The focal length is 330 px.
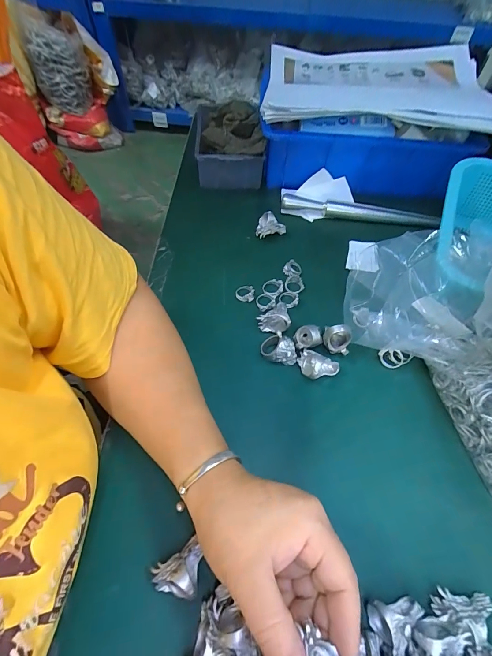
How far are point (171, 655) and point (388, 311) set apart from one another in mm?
321

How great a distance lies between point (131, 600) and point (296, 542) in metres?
0.137

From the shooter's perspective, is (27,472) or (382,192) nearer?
(27,472)

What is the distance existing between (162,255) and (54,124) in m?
2.350

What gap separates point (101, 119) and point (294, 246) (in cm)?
246.9

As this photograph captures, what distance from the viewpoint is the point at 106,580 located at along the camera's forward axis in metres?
0.238

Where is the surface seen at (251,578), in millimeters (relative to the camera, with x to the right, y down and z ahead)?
(3, 134, 178)

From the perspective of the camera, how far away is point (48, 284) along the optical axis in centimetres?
17.3

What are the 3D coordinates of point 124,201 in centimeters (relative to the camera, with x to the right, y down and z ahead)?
(-63.5, -66.0, 173.4)

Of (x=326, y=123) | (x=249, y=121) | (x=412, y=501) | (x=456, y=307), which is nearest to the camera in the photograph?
(x=412, y=501)

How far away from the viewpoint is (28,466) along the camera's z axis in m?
0.169

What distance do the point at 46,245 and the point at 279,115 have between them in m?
0.349

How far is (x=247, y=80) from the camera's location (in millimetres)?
1888

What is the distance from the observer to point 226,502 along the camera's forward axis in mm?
199

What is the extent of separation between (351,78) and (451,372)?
0.433 meters

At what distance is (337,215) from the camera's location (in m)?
0.454

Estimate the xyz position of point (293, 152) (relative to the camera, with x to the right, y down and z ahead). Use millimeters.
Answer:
(63, -232, 439)

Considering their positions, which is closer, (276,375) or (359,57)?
(276,375)

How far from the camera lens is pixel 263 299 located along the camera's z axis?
37.9 cm

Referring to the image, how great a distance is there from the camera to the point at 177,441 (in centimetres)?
23.0

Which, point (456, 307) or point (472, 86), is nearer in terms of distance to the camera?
point (456, 307)

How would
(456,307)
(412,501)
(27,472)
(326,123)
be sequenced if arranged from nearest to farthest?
1. (27,472)
2. (412,501)
3. (456,307)
4. (326,123)

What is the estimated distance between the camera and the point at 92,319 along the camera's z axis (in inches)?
8.50
